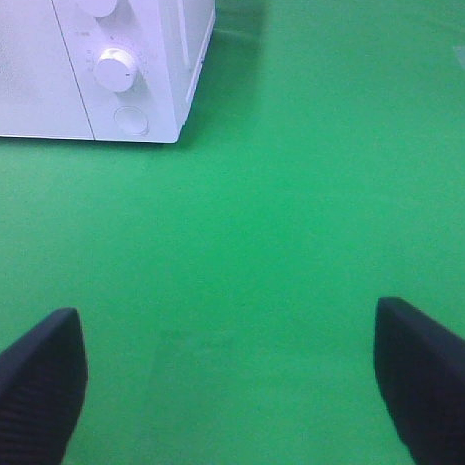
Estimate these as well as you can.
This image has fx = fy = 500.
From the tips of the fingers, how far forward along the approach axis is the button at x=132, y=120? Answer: 0.408m
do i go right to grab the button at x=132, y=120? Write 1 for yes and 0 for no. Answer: 0
